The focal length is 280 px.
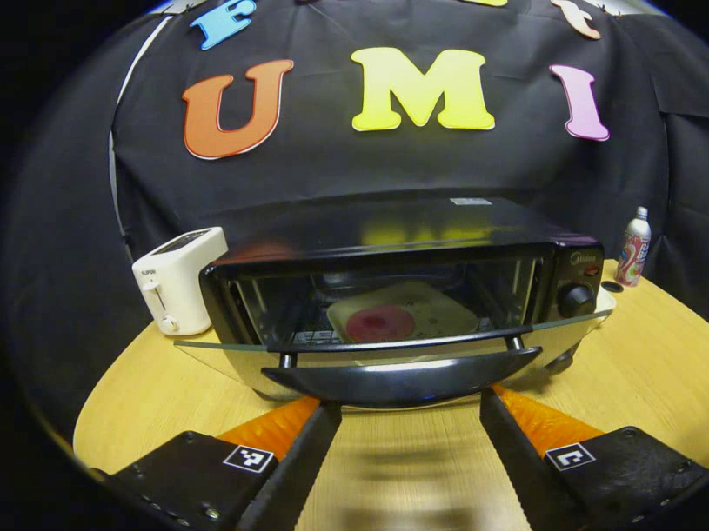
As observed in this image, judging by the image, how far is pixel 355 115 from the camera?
20.72 inches

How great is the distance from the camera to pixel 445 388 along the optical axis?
94 millimetres

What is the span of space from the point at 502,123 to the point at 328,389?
678mm

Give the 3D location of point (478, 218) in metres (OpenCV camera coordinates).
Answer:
(0.110, -0.050, 0.228)

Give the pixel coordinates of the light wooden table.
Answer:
(670, 375)

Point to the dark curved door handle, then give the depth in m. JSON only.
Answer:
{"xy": [400, 381], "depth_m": 0.100}

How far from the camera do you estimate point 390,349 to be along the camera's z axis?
0.102m

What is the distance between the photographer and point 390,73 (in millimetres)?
487

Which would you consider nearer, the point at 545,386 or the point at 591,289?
the point at 591,289

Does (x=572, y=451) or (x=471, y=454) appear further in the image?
(x=471, y=454)

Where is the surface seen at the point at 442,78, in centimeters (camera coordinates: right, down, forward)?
(16.8, -49.7, 48.0)

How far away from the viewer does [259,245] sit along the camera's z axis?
225 mm

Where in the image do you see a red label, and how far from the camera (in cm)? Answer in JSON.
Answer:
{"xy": [633, 250], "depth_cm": 31.3}

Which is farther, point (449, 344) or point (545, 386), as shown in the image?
point (545, 386)

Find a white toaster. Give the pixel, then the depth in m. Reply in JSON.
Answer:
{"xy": [177, 281], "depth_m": 0.362}

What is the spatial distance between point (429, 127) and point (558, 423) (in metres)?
0.620

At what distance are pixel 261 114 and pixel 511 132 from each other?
1.907ft

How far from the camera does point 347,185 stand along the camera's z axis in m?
0.573

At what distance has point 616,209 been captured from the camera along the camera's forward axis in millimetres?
511

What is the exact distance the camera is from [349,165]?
561 mm

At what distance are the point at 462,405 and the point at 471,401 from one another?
1.2cm
